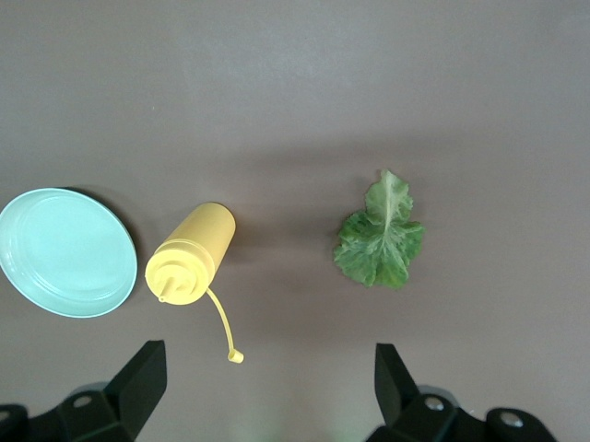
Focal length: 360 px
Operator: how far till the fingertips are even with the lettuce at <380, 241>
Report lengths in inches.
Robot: 12.7 in or so.
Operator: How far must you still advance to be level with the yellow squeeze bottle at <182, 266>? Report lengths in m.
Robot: 0.175 m ahead.
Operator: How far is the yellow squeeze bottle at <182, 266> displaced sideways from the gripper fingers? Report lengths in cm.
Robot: About 9.5 cm left, I think.
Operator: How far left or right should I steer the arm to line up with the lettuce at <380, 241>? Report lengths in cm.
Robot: Roughly 12.7 cm right for the lettuce at <380, 241>.
